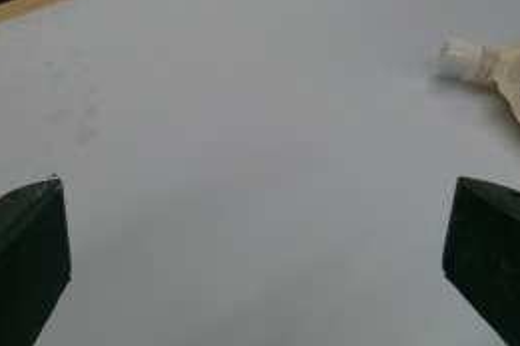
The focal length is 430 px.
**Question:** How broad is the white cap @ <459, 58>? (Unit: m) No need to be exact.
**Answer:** Maybe 0.02 meters.

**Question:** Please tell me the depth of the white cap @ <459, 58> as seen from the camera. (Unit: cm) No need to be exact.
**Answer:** I'd estimate 23 centimeters.

